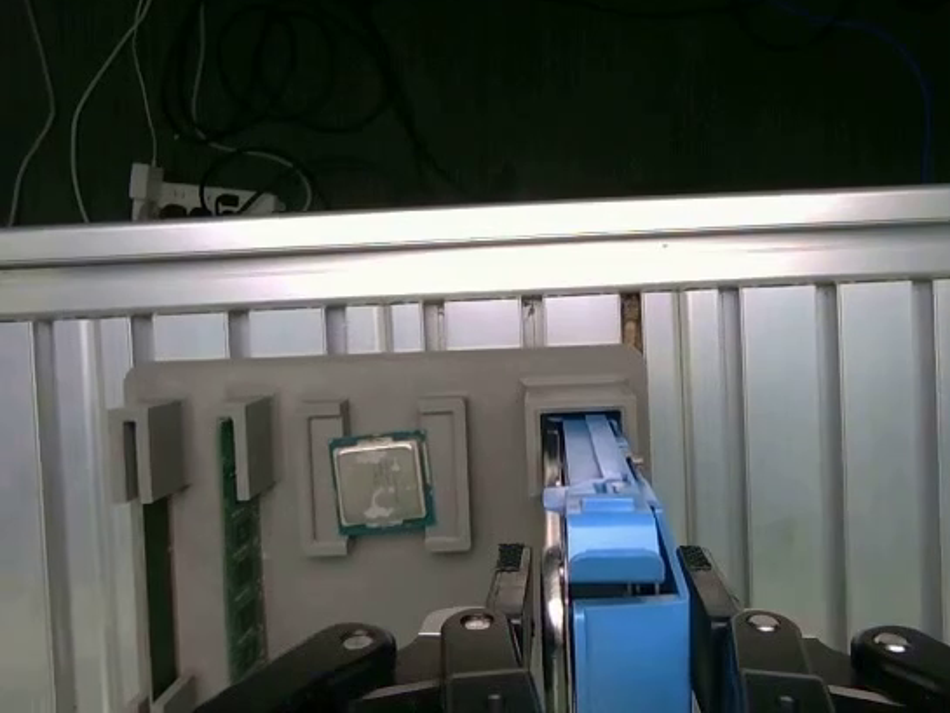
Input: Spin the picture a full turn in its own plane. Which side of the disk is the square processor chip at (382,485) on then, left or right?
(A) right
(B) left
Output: B
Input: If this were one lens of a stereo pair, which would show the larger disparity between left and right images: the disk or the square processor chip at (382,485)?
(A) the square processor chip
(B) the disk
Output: B
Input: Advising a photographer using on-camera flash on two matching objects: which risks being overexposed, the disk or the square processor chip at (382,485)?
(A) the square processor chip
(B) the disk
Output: B
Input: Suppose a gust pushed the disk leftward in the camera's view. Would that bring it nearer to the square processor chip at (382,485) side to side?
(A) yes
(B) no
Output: A
